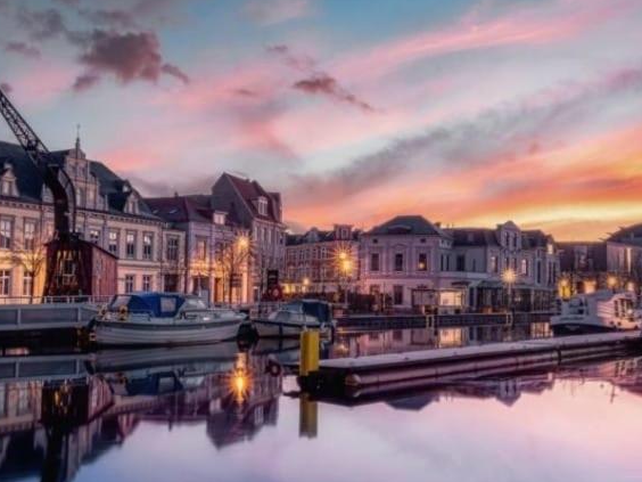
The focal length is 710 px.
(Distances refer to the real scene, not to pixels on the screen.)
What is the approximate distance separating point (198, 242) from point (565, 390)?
176 ft

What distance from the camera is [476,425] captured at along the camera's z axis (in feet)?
55.1

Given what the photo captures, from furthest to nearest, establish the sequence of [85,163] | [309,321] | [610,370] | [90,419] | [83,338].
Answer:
[85,163] > [309,321] > [83,338] > [610,370] > [90,419]

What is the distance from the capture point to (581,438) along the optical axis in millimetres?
15452

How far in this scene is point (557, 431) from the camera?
1628cm

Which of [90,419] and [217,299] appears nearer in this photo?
[90,419]

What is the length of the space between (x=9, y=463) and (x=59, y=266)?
113 feet

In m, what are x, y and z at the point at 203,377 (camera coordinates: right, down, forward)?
(-4.12, 4.82, 25.44)

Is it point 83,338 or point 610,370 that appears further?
point 83,338

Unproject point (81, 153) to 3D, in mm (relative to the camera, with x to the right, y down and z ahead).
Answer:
(-20116, -7363, 62525)

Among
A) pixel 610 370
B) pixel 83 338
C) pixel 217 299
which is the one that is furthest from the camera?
pixel 217 299

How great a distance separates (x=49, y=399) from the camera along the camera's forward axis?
2003cm

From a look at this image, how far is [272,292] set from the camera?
6302 cm

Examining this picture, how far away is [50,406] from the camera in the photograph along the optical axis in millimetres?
18821

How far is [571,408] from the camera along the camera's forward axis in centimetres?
1953

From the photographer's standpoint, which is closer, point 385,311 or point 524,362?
point 524,362

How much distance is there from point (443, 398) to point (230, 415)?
6836 mm

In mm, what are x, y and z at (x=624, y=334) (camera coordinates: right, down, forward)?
(18331, 5649, 41410)

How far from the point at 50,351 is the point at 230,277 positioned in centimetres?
3559

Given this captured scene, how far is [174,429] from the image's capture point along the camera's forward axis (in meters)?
16.0

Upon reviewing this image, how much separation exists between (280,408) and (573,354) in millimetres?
21001

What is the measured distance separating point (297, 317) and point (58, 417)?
96.9 ft

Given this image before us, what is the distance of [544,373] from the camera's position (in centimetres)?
2863
